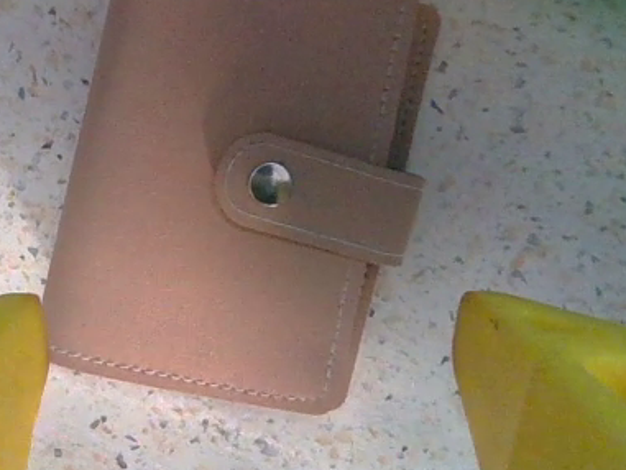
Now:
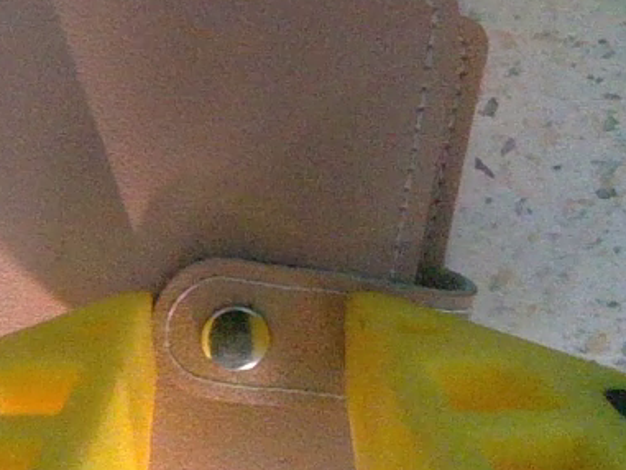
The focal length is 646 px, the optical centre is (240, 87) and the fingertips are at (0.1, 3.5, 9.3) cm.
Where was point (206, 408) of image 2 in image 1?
[247, 232]
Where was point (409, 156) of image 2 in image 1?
[385, 81]
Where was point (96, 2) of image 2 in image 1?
out of view
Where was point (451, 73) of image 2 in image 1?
[414, 34]
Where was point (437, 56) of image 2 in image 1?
[405, 18]
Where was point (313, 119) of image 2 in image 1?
[327, 51]
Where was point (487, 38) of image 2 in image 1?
[440, 20]
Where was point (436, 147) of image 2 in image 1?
[402, 77]
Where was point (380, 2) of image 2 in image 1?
out of view
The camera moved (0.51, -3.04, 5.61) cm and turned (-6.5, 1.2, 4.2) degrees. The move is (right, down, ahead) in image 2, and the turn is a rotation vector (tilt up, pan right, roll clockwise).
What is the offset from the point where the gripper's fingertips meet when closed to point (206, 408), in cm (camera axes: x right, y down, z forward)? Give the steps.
Same point in image 1: (247, 232)
Lens distortion: small
Without the rotation = (247, 232) rotated by (6.5, -1.2, -4.2) degrees = (241, 156)
Shift in y = 156 - 408 = -252 px
Pixels from centre = 156 - 87 = 69 px
Depth = (focal length * move down - pixels from centre * move ahead) / shift = (646 * (-3.04) - 69 * 5.61) / (-252) = (-1963.84 - 387.09) / (-252) = -2350.93 / (-252) = 9.3 cm
Right of the camera = (x - centre x) * depth / focal length = (206 - 240) * 9.3 / 646 = -0.5 cm
Down from the camera = (y - centre y) * depth / focal length = (408 - 87) * 9.3 / 646 = 4.6 cm
Offset = (right, down, depth) - fingertips = (-0.5, 4.6, 9.3) - (0.1, 3.5, 9.3) = (-0.6, 1.1, 0.0) cm
Between the fingers? maybe
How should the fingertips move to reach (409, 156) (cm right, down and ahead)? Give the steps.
Same point in image 1: (385, 81)
Lens distortion: small
Without the rotation = (385, 81) rotated by (6.5, -1.2, -4.2) degrees = (368, -3)
Shift in y = -3 - 156 = -159 px
Pixels from centre = -3 - 87 = -90 px
Depth = (focal length * move down - pixels from centre * move ahead) / shift = (646 * (-3.04) - (-90) * 5.61) / (-159) = (-1963.84 - (-504.9)) / (-159) = -1458.94 / (-159) = 9.2 cm
Right of the camera = (x - centre x) * depth / focal length = (409 - 240) * 9.2 / 646 = 2.4 cm
Down from the camera = (y - centre y) * depth / focal length = (156 - 87) * 9.2 / 646 = 1.0 cm
Offset = (right, down, depth) - fingertips = (2.4, 1.0, 9.2) - (0.1, 3.5, 9.3) = (2.3, -2.5, -0.1) cm
Between the fingers? no
